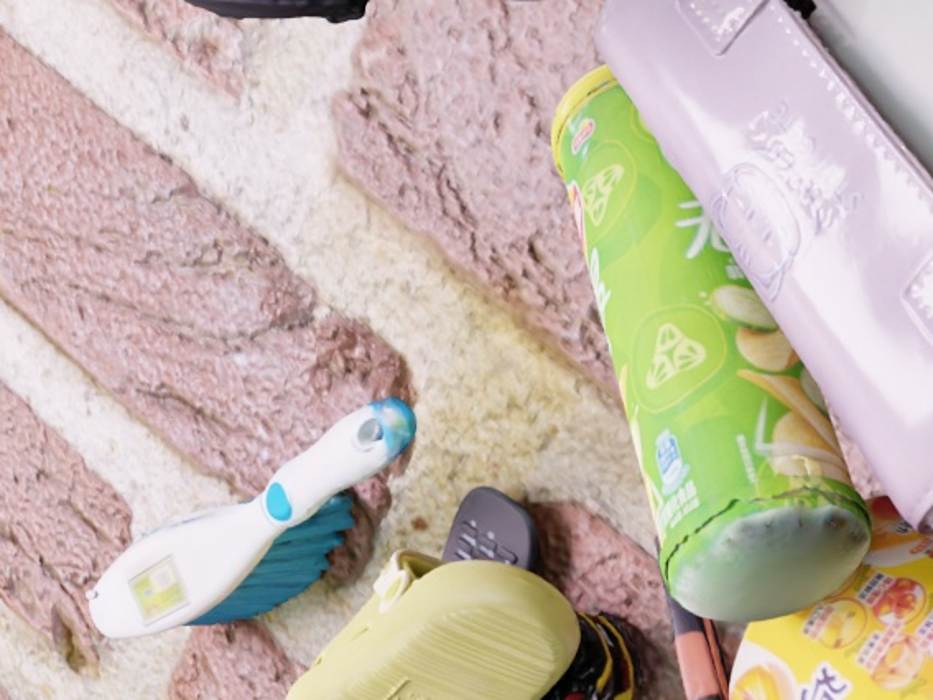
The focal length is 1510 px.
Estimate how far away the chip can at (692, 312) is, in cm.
54.4
